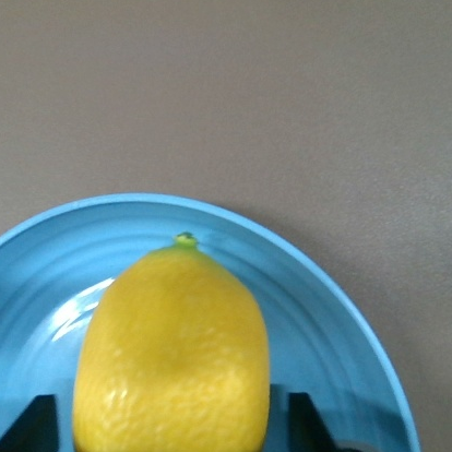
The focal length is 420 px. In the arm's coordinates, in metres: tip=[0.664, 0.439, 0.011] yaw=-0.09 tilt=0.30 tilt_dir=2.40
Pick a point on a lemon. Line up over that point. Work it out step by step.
Lemon: pixel (174, 371)
Spot straight below the gripper: (173, 402)
Gap right in the picture ≈ 0.015 m
Gap up in the picture ≈ 0.023 m
Picture right, in the arm's axes = (cos(yaw), sin(yaw)) = (cos(-0.09), sin(-0.09)) = (0.996, -0.090)
Picture up, in the arm's axes = (-sin(yaw), cos(yaw)) = (0.090, 0.996)
Move = gap right × picture right + gap up × picture up = 0.015 × (0.996, -0.090) + 0.023 × (0.090, 0.996) = (0.017, 0.022) m
Target = tip + move = (0.664, 0.439) + (0.017, 0.022) = (0.681, 0.461) m
Distance to move = √(0.017² + 0.022²) = 0.028 m
Lined up already (within 0.02 m)? 0.028 ≥ 0.02, so no
